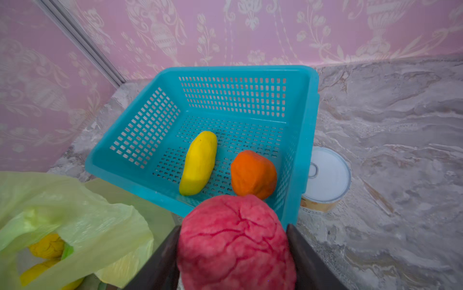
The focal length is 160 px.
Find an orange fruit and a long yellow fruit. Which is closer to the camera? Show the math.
Orange fruit: pixel (252, 174), depth ~ 22.9 cm
Long yellow fruit: pixel (199, 163), depth ~ 28.5 cm
Compare the depths: 22.9 < 28.5
Answer: orange fruit
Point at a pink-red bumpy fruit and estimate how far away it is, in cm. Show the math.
Position in the image: (235, 241)
Edges: (178, 242), (288, 242)
Span in the image = 288 - 178 = 110 px
Actual span ~ 5.3 cm
Depth = focal length * actual span / span in the image = 160 * 5.3 / 110 = 7.7 cm
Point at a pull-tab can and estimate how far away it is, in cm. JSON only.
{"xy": [325, 173], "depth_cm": 21.3}
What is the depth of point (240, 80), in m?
0.32
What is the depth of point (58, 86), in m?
0.54
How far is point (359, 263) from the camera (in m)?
0.20
